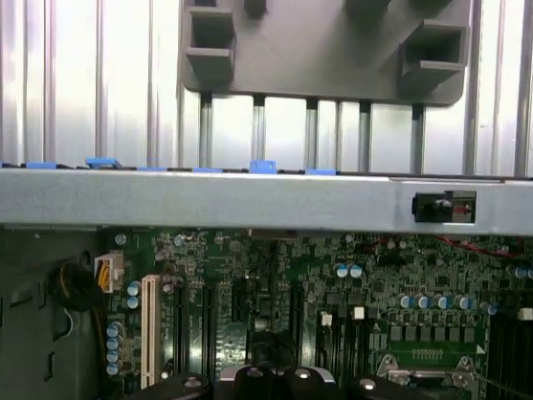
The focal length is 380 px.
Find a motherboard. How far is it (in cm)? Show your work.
Pixel: (398, 307)
Edge pixels: (107, 310), (488, 326)
Apparent size = √((488 - 107)² + (326 - 310)²) = 381 px
Real size ≈ 27.3 cm
Distance = focal length · real size / apparent size = 380 · 27.3 / 381 = 27.2 cm
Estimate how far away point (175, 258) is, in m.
0.267
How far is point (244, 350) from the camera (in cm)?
26.9
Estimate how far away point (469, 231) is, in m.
0.116
